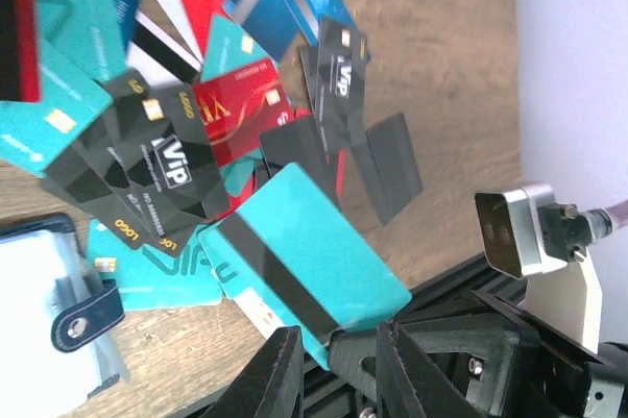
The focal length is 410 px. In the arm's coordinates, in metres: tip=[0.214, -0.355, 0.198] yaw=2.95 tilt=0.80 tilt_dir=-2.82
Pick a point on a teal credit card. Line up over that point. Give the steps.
Teal credit card: at (77, 22)
Going straight down, the gripper lands at: (121, 245)
Gap right in the image ≈ -0.017 m
Gap up in the image ≈ 0.123 m
Image right, in the arm's axes = (cos(yaw), sin(yaw)) = (cos(2.95), sin(2.95)) = (-0.982, 0.190)
Image up, in the arm's axes = (-sin(yaw), cos(yaw)) = (-0.190, -0.982)
Move = gap right * image right + gap up * image up = -0.017 * (-0.982, 0.190) + 0.123 * (-0.190, -0.982) = (-0.007, -0.124) m
Target = tip + move = (0.214, -0.355) + (-0.007, -0.124) = (0.207, -0.479) m
Distance to move = sqrt((-0.007)^2 + (-0.124)^2) = 0.124 m
Lined up to begin with (within 0.02 m)? 0.124 >= 0.02, so no
